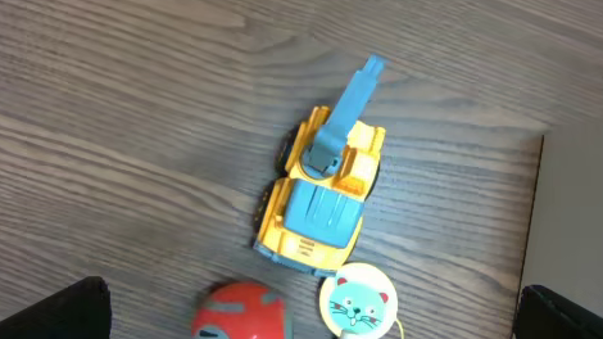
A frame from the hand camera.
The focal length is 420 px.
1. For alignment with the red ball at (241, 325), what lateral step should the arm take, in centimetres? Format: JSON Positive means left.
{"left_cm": 3.9}
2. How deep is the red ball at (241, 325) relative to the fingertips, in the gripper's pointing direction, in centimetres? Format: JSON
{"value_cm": 8.6}
